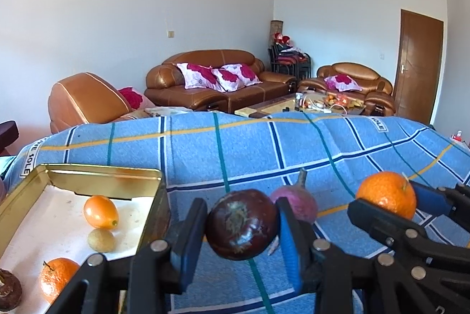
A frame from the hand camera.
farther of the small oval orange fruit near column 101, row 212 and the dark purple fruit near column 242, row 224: small oval orange fruit
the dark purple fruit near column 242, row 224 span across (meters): 0.04
